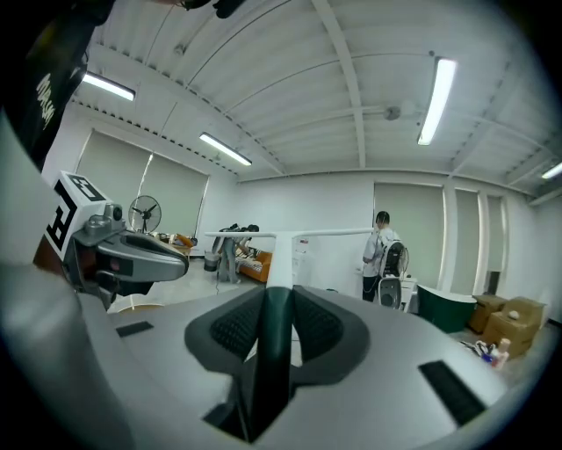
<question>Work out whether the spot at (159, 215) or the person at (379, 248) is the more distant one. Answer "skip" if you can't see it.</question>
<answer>The spot at (159, 215).</answer>
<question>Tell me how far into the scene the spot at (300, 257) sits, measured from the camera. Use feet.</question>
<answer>8.0 ft.</answer>
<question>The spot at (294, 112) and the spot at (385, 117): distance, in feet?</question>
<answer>3.8 ft.</answer>
